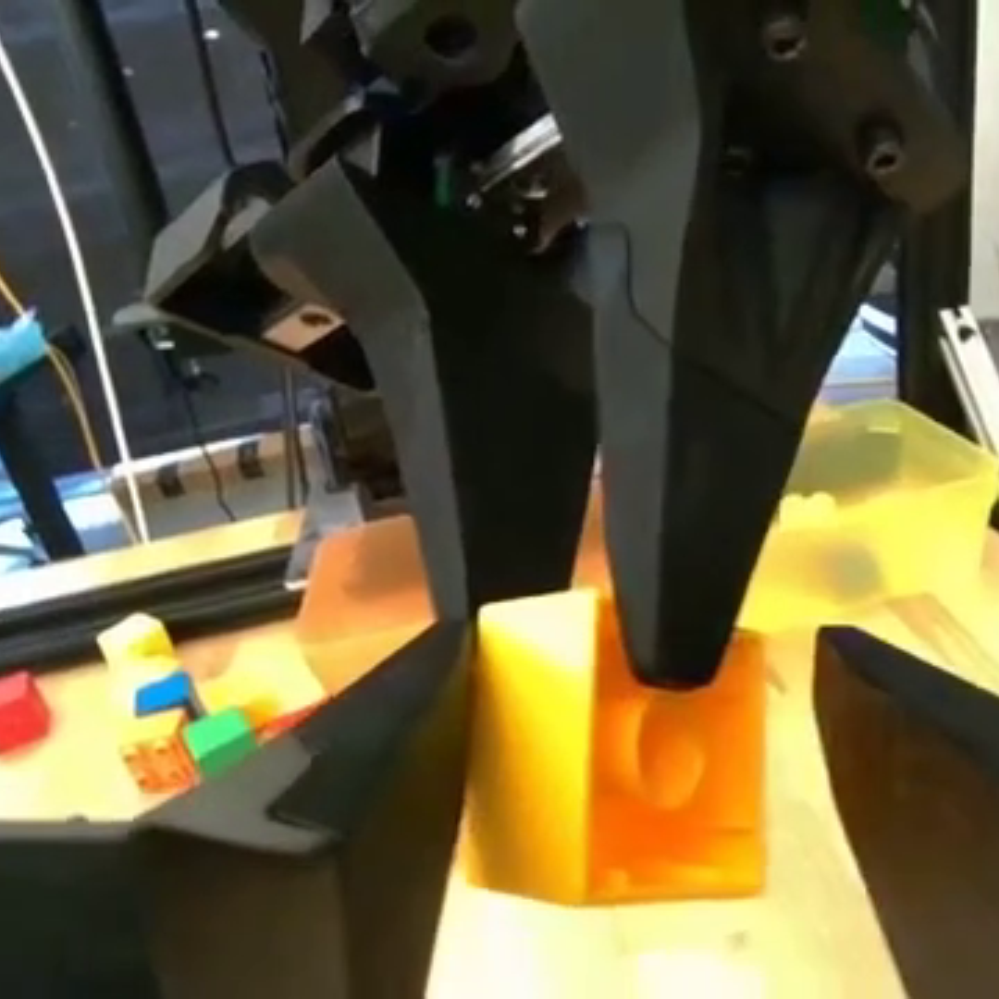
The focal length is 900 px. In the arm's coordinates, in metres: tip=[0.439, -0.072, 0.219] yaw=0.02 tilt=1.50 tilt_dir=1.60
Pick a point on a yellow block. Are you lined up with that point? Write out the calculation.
Yellow block: pixel (617, 764)
Where the gripper would land if it went straight down: (623, 665)
Offset right in the picture ~ -0.002 m
Offset up in the picture ~ -0.018 m
Picture right, in the arm's axes = (cos(yaw), sin(yaw)) = (cos(0.02), sin(0.02)) = (1.000, 0.020)
Picture up, in the arm's axes = (-sin(yaw), cos(yaw)) = (-0.020, 1.000)
Move = offset right * picture right + offset up * picture up = -0.002 * (1.000, 0.020) + (-0.018) * (-0.020, 1.000) = (-0.002, -0.018) m
New position = tip + move = (0.439, -0.072) + (-0.002, -0.018) = (0.437, -0.090) m
Distance to move = sqrt((-0.002)**2 + (-0.018)**2) = 0.018 m
Lined up (within 0.02 m)? 0.018 < 0.02, so yes
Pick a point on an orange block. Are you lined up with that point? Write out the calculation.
Orange block: pixel (154, 750)
Where the gripper would land if it went straight down: (623, 665)
Offset right in the picture ~ -0.245 m
Offset up in the picture ~ 0.271 m (measured in the arm's xy plane; from this camera angle, the point appears below the landing spot)
Picture right, in the arm's axes = (cos(yaw), sin(yaw)) = (cos(0.02), sin(0.02)) = (1.000, 0.020)
Picture up, in the arm's axes = (-sin(yaw), cos(yaw)) = (-0.020, 1.000)
Move = offset right * picture right + offset up * picture up = -0.245 * (1.000, 0.020) + 0.271 * (-0.020, 1.000) = (-0.250, 0.266) m
New position = tip + move = (0.439, -0.072) + (-0.250, 0.266) = (0.189, 0.194) m
Distance to move = sqrt((-0.250)**2 + 0.266**2) = 0.365 m
Lined up (within 0.02 m)? 0.365 >= 0.02, so no
